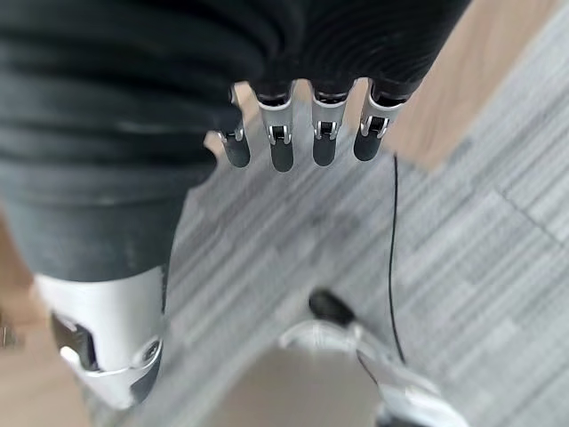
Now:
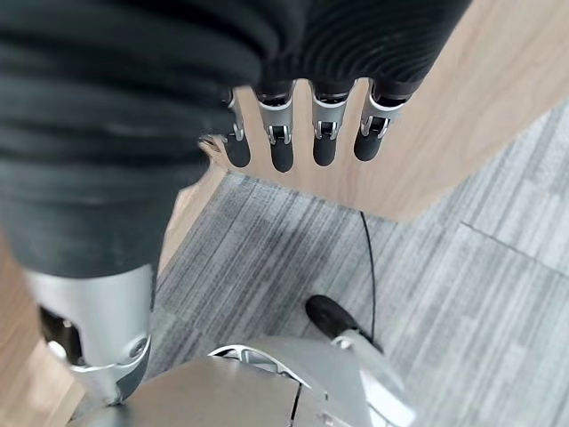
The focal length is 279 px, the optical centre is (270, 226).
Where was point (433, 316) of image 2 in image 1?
[432, 271]
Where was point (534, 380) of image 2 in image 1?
[517, 358]
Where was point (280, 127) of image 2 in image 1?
on the gripper
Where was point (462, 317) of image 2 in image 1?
[463, 280]
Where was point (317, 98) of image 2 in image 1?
on the gripper
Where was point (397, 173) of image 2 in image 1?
[422, 101]
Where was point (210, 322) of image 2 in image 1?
[228, 225]
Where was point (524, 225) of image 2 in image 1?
[564, 207]
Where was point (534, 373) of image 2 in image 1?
[520, 352]
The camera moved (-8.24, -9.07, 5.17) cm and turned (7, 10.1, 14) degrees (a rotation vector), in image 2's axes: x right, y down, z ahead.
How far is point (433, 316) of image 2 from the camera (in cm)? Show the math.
Same point in image 1: (432, 271)
Lens distortion: small
Without the rotation = (432, 271) rotated by (-7, -10.1, -14) degrees = (384, 269)
Parallax in x = 384 − 433 = -49 px
Pixels from centre = 384 − 270 = 114 px
Depth = (focal length × move right − pixels from centre × move ahead) ÷ parallax = (279 × (-8.24) − 114 × 5.17) ÷ (-49) = (-2298.96 − 589.38) ÷ (-49) = -2888.34 ÷ (-49) = 58.9 cm
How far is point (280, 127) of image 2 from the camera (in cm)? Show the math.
Same point in image 1: it moves with the camera, so can't triangulate
Depth ≈ 15.0 cm
